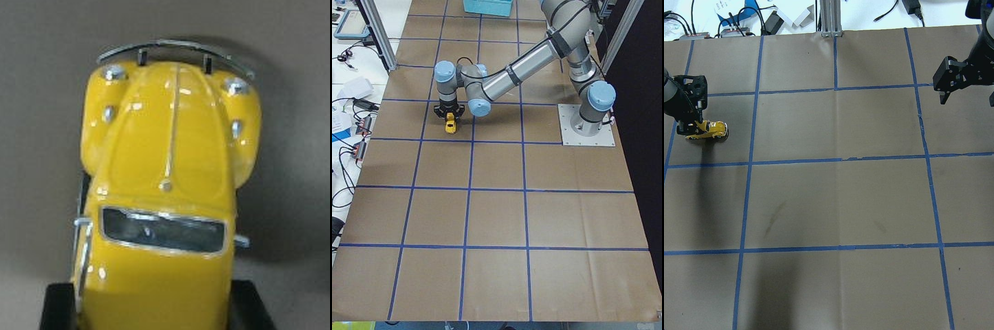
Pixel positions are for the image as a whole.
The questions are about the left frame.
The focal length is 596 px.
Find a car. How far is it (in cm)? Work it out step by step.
Location: (164, 221)
Opposite edges: (75, 223), (233, 236)
Size in pixels = √((233 − 75)² + (236 − 223)²) = 159 px
Actual size ≈ 4.0 cm
Distance from the camera = focal length × actual size / size in pixels = 596 × 4.0 / 159 = 15.0 cm
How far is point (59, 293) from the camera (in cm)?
15.3
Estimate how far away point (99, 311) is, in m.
0.14
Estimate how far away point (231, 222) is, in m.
0.14
